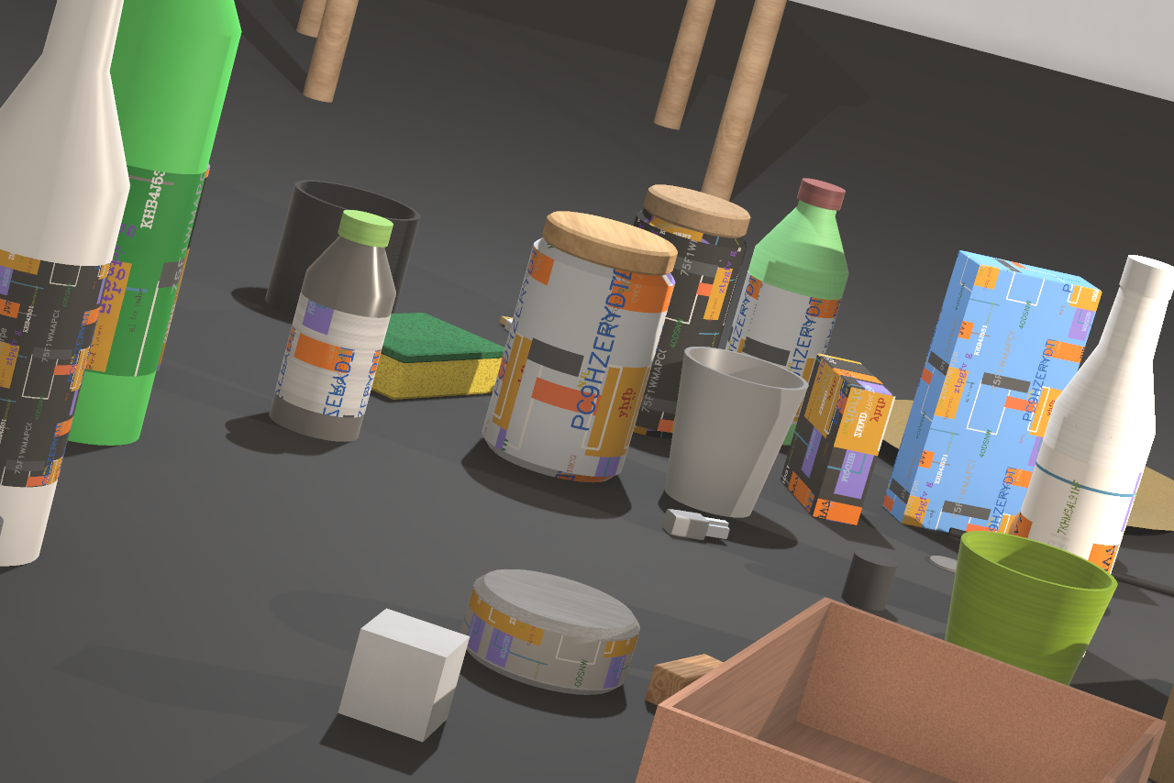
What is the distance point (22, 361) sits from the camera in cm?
161.9

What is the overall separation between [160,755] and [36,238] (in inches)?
10.77

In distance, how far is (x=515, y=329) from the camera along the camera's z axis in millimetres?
2094

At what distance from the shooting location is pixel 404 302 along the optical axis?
244.9cm

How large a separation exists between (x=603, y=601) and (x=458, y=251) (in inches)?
38.05

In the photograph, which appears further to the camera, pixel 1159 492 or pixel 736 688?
pixel 1159 492

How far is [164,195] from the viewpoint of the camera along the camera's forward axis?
1.862 metres

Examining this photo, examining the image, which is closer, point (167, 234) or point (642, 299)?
point (167, 234)

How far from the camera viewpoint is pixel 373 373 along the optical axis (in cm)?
204.2

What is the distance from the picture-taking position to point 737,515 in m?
2.117

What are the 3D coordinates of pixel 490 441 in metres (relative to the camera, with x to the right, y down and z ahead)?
(-0.058, 0.030, 2.104)

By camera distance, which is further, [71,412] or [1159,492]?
[1159,492]

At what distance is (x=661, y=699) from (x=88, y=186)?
37.7cm

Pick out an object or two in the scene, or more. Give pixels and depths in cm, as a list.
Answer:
- bottle [1102,427]: 197.2 cm

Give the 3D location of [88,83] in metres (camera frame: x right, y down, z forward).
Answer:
(-0.230, -0.142, 1.610)

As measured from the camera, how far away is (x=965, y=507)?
2.223 metres

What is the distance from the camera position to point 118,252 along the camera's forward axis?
6.106 feet

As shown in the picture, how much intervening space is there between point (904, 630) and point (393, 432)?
1.548 feet
